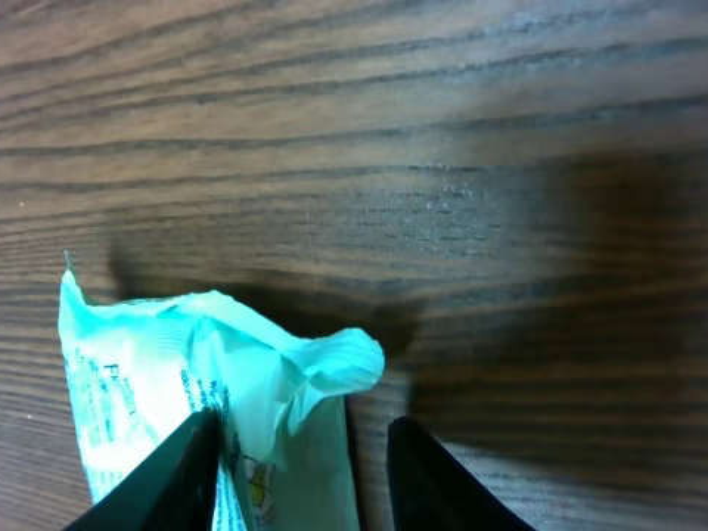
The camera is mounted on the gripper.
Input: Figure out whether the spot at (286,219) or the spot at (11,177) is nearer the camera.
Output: the spot at (286,219)
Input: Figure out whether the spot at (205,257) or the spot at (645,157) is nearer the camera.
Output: the spot at (645,157)
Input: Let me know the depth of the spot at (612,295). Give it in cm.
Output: around 8.7 cm
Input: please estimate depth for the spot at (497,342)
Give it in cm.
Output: around 9.5 cm
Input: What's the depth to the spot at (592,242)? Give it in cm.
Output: around 8.6 cm
